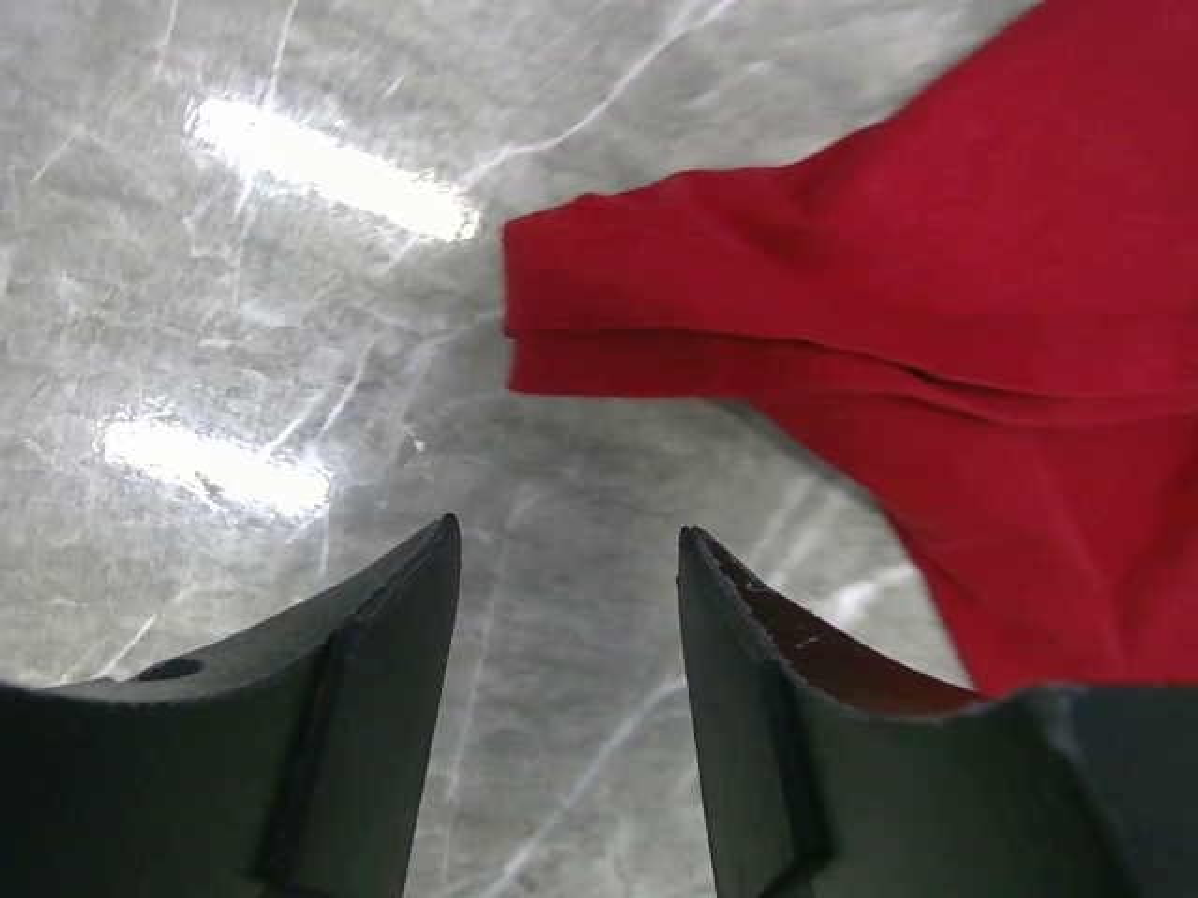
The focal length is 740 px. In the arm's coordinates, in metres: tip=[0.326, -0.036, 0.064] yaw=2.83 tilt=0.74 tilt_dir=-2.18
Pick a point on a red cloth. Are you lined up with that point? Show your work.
Red cloth: at (955, 298)
Spot straight below the gripper: (526, 485)
Gap right in the picture ≈ 0.118 m
Gap up in the picture ≈ 0.052 m
Picture right, in the arm's axes = (cos(yaw), sin(yaw)) = (cos(2.83), sin(2.83)) = (-0.952, 0.307)
Picture up, in the arm's axes = (-sin(yaw), cos(yaw)) = (-0.307, -0.952)
Move = gap right × picture right + gap up × picture up = 0.118 × (-0.952, 0.307) + 0.052 × (-0.307, -0.952) = (-0.128, -0.013) m
Target = tip + move = (0.326, -0.036) + (-0.128, -0.013) = (0.198, -0.049) m
Length of the move = √((-0.128)² + (-0.013)²) = 0.129 m
Lined up (within 0.02 m)? 0.129 ≥ 0.02, so no
